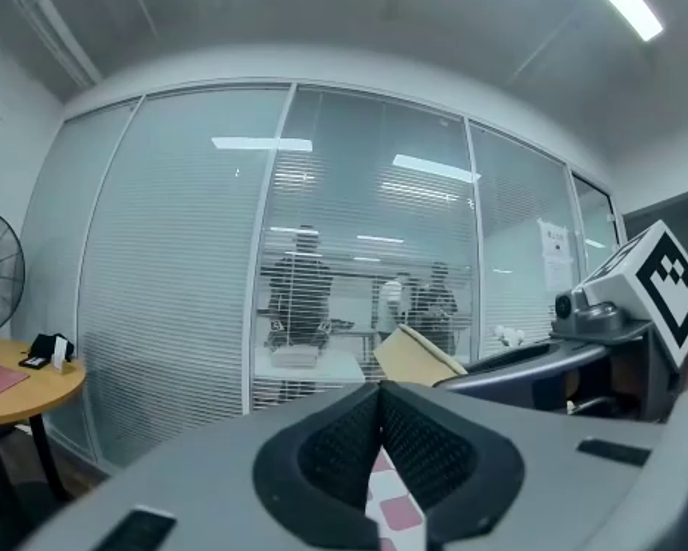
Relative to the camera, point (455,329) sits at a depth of 96 cm.
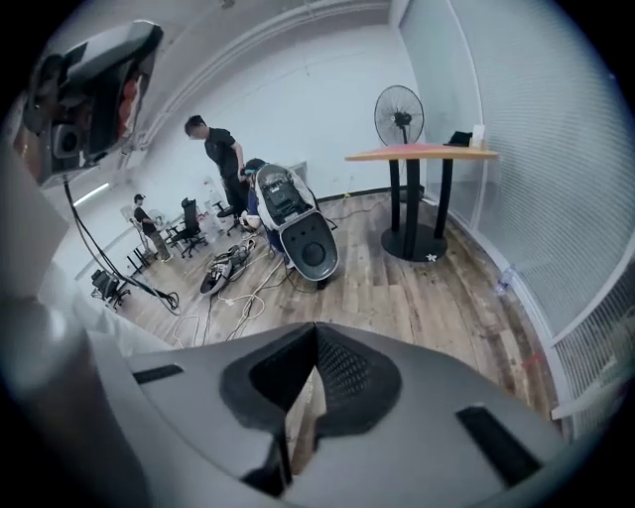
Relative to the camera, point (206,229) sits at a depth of 257 cm.
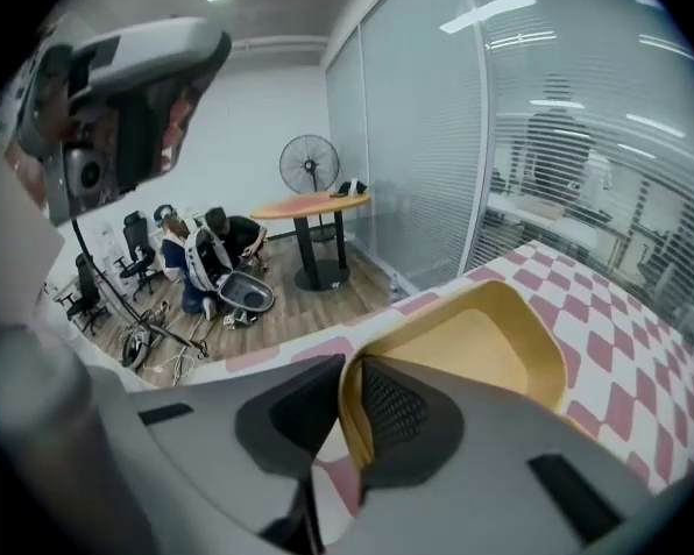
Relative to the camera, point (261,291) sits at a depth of 149 cm.
